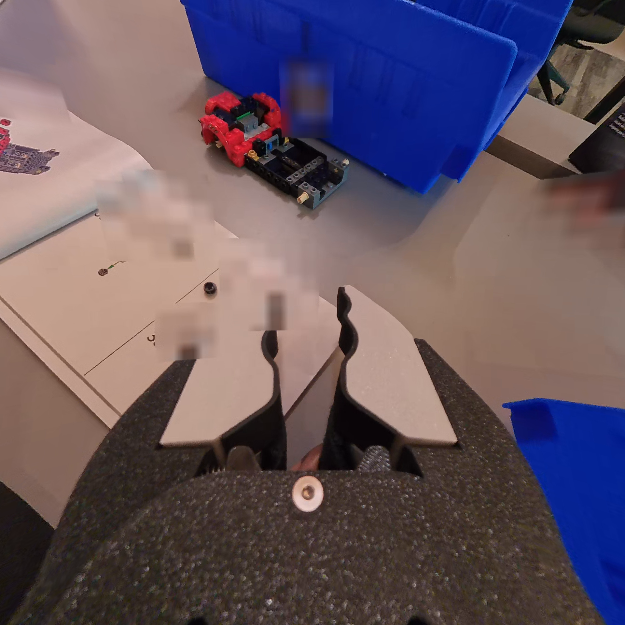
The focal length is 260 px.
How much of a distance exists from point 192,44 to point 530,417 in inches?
18.37

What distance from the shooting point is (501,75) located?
0.144 meters

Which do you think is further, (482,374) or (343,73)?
(343,73)

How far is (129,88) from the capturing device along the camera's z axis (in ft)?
0.821

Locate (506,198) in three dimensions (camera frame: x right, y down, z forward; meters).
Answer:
(0.190, -0.112, 0.257)

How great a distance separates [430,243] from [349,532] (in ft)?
0.710

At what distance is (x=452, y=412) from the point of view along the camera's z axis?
68 millimetres

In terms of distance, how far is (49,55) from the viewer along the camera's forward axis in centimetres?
25.5

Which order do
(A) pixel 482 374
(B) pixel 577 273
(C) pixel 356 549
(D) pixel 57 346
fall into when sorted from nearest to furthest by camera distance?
(C) pixel 356 549, (D) pixel 57 346, (A) pixel 482 374, (B) pixel 577 273

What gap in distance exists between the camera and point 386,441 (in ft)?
0.210

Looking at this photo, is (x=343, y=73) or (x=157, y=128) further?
(x=157, y=128)

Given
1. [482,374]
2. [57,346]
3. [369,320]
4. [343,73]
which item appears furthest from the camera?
[343,73]

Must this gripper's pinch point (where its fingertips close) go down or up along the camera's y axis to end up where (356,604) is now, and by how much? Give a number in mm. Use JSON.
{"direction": "down", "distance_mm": 52}

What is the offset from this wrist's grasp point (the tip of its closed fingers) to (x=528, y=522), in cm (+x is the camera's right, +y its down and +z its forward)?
(4.1, 4.9, -9.5)

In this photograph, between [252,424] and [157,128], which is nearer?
[252,424]

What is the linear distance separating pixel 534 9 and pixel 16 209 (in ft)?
1.482

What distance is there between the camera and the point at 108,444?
6.2cm

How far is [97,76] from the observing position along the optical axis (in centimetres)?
25.1

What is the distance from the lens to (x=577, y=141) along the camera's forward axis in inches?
12.94

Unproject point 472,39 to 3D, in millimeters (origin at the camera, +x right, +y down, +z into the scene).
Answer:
(86, -146, 140)

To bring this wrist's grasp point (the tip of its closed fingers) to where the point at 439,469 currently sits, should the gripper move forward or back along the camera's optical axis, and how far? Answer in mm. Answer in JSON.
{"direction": "back", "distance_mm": 87}

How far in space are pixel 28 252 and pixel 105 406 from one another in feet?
0.373

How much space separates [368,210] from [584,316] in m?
0.188

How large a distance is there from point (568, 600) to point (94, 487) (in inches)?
3.39

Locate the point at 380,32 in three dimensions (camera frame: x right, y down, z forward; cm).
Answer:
(4.2, -17.3, 16.2)

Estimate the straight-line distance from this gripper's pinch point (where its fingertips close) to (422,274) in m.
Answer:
0.103

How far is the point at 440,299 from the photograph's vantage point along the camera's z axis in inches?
7.57
